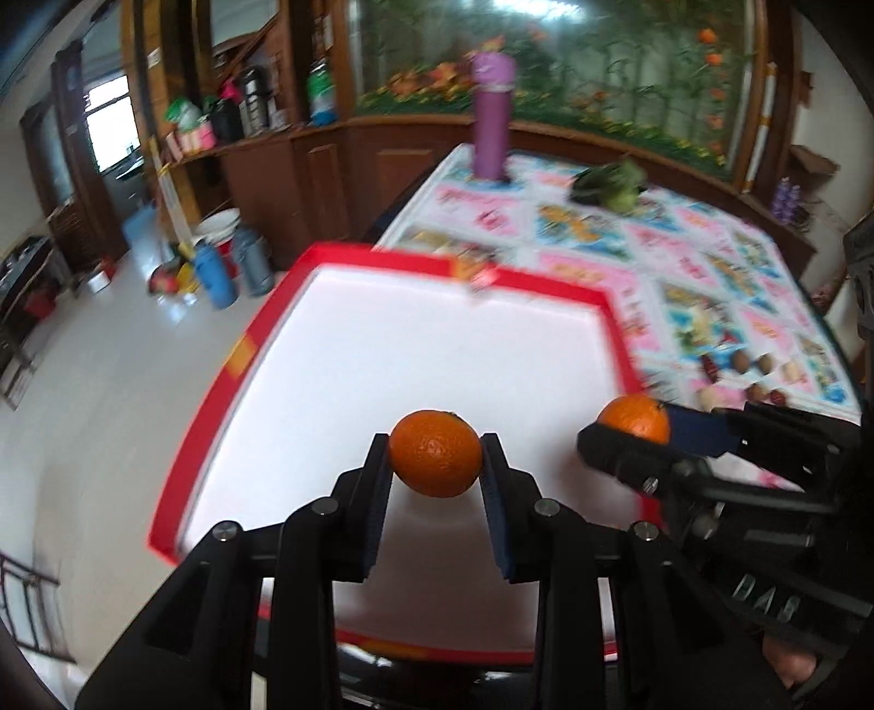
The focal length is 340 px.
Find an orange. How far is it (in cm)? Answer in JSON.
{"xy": [435, 452], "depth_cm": 10.2}
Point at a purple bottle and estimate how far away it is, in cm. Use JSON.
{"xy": [486, 141], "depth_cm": 44.2}
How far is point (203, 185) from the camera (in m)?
1.41
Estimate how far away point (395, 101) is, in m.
1.07
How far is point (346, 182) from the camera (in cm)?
132.0
